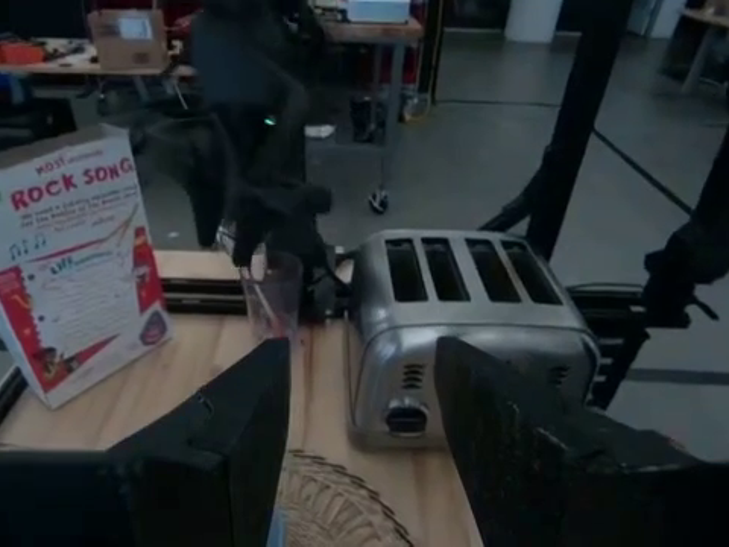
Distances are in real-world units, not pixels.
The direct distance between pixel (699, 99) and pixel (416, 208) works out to 4.05 m.
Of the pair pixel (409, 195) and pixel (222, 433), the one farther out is pixel (409, 195).
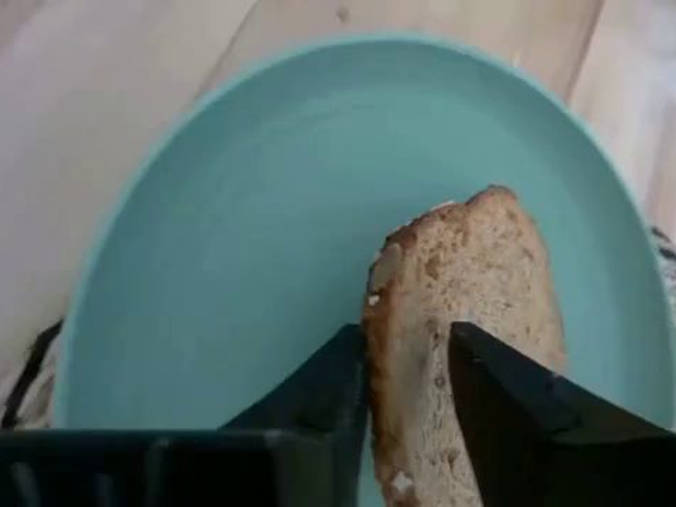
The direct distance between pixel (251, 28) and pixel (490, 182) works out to 0.10 m.
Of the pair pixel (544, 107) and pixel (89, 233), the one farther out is pixel (544, 107).
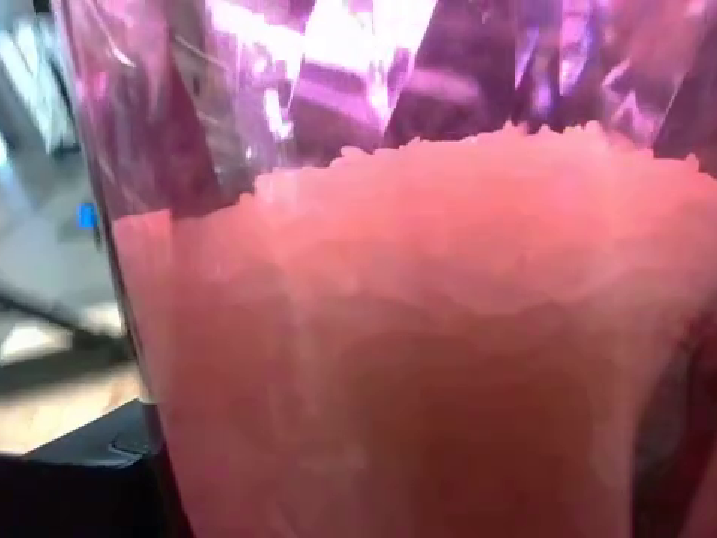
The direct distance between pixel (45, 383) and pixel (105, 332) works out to 0.10 m.
